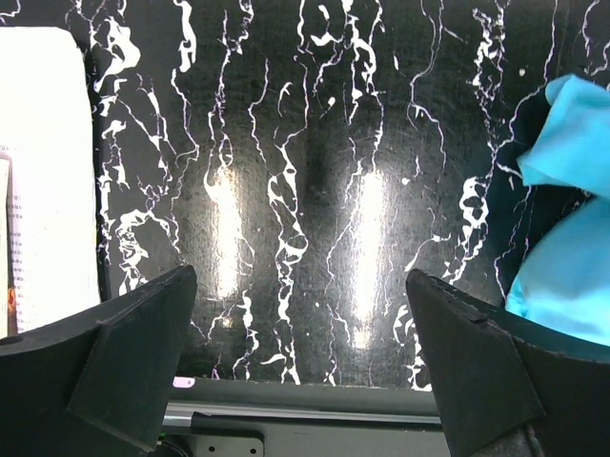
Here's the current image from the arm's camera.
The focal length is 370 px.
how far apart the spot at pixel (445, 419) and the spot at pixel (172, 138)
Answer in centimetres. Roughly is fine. roughly 28 centimetres
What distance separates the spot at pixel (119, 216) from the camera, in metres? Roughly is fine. roughly 0.32 metres
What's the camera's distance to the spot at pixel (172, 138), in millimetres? roughly 309 millimetres
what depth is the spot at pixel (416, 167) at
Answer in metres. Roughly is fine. roughly 0.31 metres
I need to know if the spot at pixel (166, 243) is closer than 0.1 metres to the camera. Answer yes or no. no
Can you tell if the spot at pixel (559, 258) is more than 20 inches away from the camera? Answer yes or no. no
